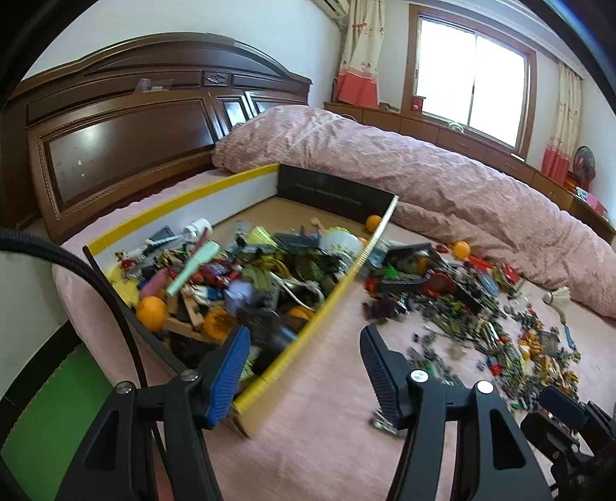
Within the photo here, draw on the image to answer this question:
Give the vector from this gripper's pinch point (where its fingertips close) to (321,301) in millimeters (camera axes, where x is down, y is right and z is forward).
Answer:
(1, 18, 101)

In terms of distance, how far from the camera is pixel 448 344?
270 millimetres

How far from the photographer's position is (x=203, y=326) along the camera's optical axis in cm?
19.7

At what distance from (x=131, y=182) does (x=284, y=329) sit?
0.677 meters

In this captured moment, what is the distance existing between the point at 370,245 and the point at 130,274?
1.042 feet

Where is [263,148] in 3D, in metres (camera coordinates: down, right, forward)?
(-0.358, -0.122, 0.655)

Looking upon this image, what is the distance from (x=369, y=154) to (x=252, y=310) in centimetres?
59.6

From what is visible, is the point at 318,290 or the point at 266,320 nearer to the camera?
the point at 266,320

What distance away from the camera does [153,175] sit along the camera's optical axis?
1.949 feet

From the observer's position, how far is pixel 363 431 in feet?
0.605

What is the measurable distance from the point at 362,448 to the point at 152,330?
242 millimetres

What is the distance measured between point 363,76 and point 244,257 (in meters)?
2.506

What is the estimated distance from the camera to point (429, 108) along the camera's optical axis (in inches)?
76.76

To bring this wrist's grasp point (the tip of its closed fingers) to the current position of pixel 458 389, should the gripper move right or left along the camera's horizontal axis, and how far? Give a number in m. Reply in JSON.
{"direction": "right", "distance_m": 0.058}

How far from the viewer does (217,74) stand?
799 millimetres

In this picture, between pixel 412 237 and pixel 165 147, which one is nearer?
pixel 412 237

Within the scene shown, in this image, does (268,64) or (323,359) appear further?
(268,64)

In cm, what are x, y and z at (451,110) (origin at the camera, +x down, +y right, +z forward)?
(-174.7, 166.2, 184.5)

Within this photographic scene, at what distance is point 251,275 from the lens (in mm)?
244

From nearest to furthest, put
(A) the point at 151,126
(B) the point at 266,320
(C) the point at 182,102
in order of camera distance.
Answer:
(B) the point at 266,320
(A) the point at 151,126
(C) the point at 182,102

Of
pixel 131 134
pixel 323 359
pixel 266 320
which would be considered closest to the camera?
pixel 266 320

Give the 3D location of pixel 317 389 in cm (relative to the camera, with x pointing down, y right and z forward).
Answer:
(12.8, 1.5, 22.4)

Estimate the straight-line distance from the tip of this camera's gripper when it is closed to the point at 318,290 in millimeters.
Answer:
104

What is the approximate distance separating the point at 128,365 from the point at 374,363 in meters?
0.282

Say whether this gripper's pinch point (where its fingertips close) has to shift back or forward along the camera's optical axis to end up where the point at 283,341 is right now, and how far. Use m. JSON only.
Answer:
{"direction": "forward", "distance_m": 0.037}

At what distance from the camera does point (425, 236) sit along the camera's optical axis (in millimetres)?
523

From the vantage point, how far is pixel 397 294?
13.22 inches
